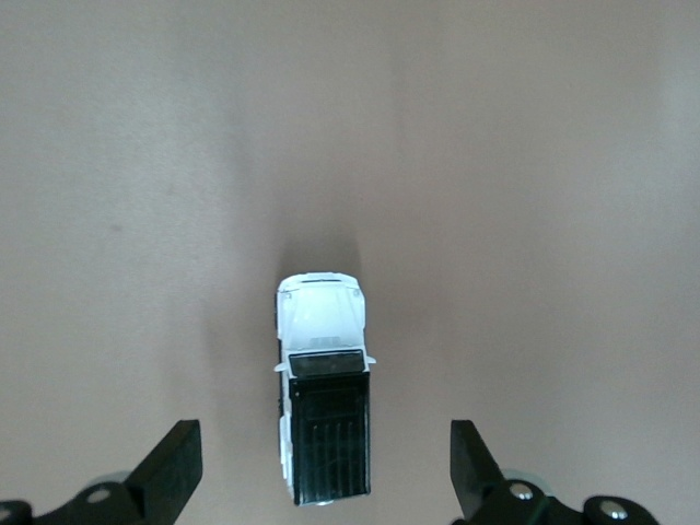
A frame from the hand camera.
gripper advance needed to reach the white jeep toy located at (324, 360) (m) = 0.06
